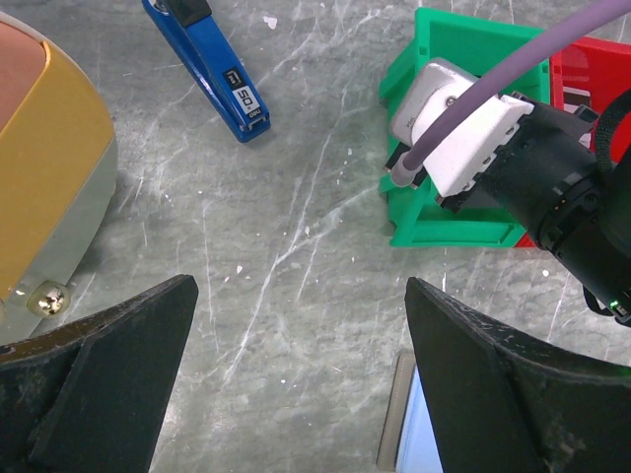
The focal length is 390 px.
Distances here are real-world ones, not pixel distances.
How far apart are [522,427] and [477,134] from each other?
14.6cm

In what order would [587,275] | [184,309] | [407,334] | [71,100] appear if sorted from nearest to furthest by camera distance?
[184,309] < [71,100] < [587,275] < [407,334]

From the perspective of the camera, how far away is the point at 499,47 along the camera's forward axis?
0.324m

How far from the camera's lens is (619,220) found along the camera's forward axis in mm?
163

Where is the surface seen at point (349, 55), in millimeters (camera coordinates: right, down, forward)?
(33, -172, 360)

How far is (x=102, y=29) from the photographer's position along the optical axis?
1.022 ft

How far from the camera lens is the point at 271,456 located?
322 mm

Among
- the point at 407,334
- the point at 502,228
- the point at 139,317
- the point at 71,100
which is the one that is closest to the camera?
the point at 139,317

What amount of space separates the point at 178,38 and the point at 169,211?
0.463ft

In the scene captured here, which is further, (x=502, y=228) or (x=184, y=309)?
(x=502, y=228)

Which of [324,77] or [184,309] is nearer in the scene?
[184,309]

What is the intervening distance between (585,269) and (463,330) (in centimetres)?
14.4

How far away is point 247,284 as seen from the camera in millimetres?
326

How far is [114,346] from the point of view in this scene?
9.3 centimetres

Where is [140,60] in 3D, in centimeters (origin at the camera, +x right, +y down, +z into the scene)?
(-14.4, -14.8, 31.7)

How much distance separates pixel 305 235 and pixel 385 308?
0.329 ft

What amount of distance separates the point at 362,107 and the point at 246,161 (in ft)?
0.393

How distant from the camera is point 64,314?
0.293 m

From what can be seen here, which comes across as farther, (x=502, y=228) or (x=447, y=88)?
(x=502, y=228)

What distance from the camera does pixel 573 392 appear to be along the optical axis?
0.197 feet

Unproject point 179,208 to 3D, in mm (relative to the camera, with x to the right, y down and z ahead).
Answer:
(-111, -25, 317)

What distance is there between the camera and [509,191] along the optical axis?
0.752 feet

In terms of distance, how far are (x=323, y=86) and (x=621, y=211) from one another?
26.0 cm
